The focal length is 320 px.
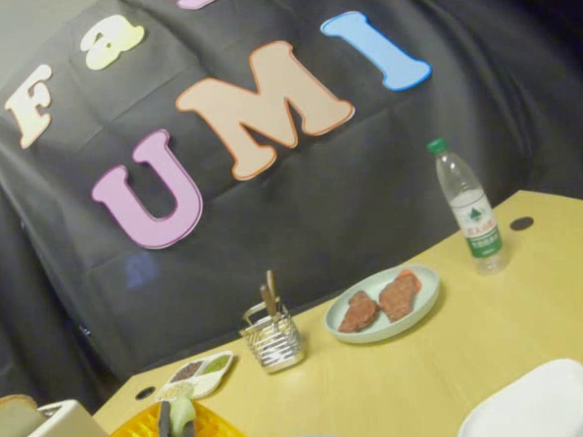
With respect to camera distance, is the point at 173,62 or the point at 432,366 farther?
the point at 173,62

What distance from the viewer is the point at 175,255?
83.4 centimetres

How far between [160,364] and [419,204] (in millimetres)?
929

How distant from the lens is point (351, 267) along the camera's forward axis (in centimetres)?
80.5

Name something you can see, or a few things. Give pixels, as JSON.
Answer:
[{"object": "greens", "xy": [180, 410]}]

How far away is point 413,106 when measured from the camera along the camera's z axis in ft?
2.52

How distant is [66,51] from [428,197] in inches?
50.83

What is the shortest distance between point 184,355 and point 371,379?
69.0 cm

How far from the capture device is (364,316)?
501 millimetres

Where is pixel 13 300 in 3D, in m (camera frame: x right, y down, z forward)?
(-0.799, 0.246, 0.647)

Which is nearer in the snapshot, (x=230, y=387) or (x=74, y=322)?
(x=230, y=387)

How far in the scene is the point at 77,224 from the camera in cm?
85.2

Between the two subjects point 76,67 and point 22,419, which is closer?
point 22,419

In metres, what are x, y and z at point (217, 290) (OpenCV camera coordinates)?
(-0.198, 0.223, 0.830)

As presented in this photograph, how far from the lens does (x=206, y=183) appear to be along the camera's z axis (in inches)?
32.30

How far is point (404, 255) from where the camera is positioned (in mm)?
793

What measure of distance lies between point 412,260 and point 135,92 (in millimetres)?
901

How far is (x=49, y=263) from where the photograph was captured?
2.768 feet
